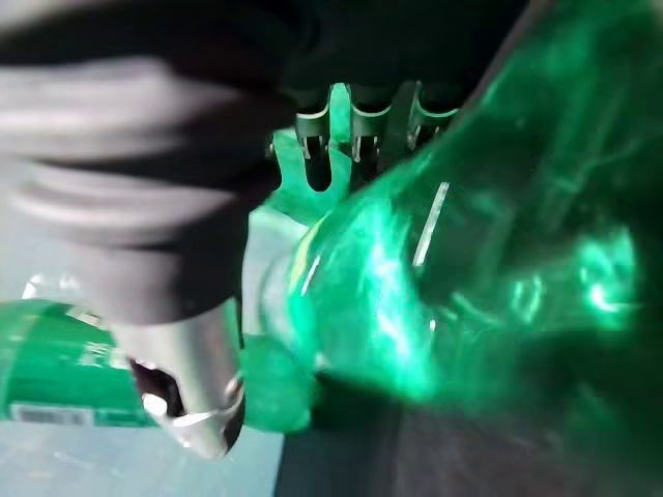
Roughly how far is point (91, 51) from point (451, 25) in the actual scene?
0.067 m

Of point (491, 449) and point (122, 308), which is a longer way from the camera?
point (491, 449)

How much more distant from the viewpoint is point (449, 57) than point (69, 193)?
0.020 m

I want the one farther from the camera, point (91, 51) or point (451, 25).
point (451, 25)

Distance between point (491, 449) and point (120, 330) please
0.143 m

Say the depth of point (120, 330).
0.083 m

